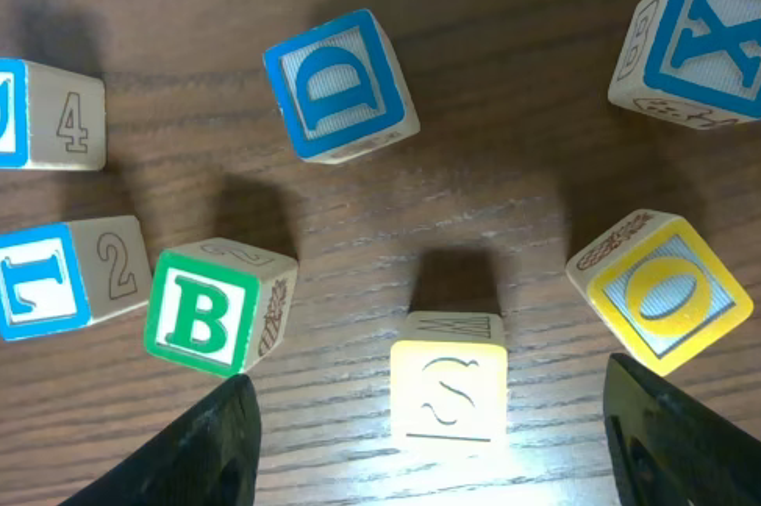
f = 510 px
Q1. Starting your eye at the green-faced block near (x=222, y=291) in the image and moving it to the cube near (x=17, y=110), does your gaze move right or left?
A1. left

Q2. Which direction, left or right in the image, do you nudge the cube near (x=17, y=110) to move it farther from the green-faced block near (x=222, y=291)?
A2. left

